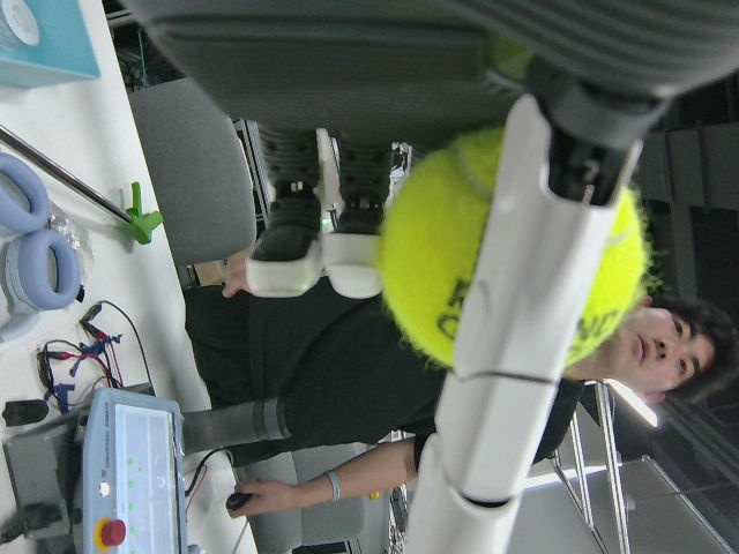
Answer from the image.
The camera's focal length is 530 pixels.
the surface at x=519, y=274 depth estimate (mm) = 79
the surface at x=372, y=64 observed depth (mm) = 80
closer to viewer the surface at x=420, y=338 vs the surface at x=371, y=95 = surface at x=371, y=95
